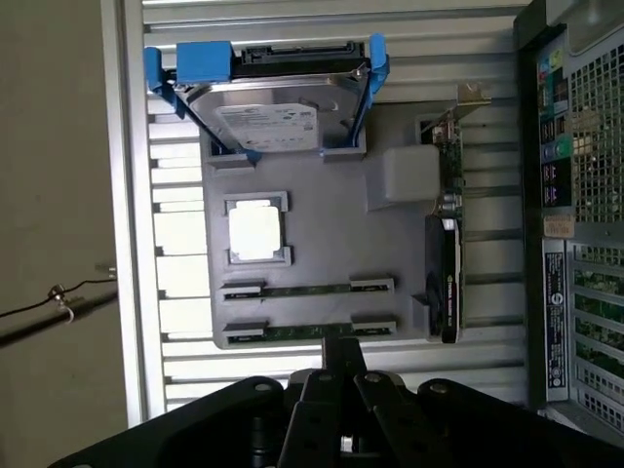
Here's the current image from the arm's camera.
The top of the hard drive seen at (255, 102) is 16.7 centimeters above the tabletop.
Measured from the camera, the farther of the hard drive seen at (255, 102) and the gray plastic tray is the gray plastic tray.
